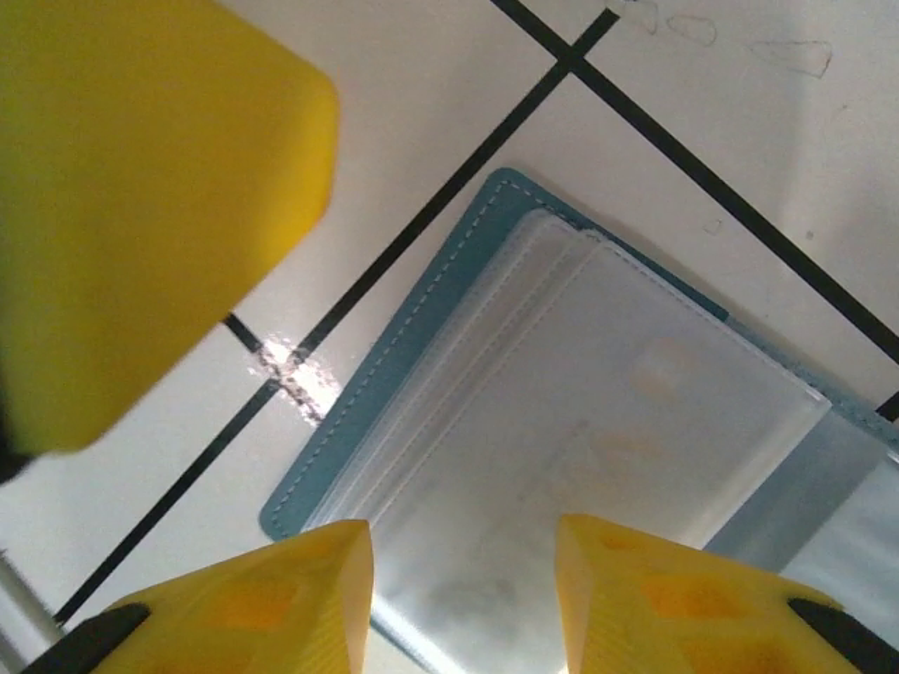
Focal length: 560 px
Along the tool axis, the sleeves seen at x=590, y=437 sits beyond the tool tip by 0.027 m.
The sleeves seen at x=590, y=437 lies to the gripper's right.
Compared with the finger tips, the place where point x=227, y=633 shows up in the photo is lower.
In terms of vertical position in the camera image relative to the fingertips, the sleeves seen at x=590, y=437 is further up.
